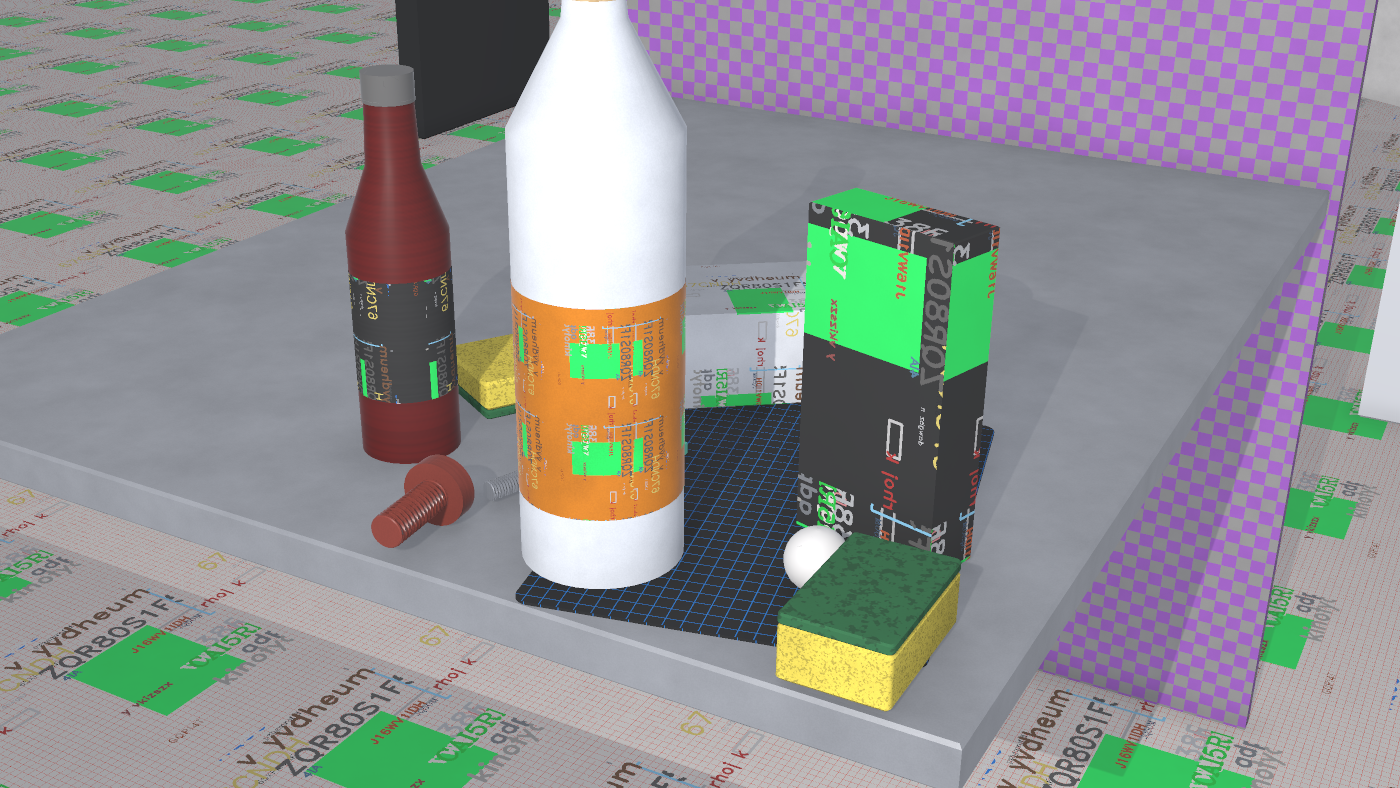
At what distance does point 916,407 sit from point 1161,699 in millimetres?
1111

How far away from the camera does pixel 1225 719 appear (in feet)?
5.767

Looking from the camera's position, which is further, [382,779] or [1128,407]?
[382,779]

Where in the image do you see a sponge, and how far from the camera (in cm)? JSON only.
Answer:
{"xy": [868, 620], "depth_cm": 73.7}

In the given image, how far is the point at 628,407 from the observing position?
0.792m

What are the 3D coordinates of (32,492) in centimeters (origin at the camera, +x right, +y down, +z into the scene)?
(-92.8, 13.7, 222.8)

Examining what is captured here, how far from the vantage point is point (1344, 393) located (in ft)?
8.490

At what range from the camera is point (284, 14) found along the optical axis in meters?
5.381

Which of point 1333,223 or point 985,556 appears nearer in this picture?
point 985,556

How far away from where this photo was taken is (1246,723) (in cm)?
175.3

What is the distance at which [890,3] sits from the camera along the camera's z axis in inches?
65.04

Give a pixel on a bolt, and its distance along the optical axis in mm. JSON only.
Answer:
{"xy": [426, 500], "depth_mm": 868}

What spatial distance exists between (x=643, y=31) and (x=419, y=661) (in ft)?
2.512

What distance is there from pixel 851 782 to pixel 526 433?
959mm

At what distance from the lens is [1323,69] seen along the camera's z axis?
147.2 centimetres

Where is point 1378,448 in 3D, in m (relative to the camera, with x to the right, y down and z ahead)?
(1.017, 0.082, 2.402)

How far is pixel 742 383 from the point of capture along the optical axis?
1035 mm

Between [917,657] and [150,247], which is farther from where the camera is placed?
[150,247]

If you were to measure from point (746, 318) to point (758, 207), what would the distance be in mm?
441
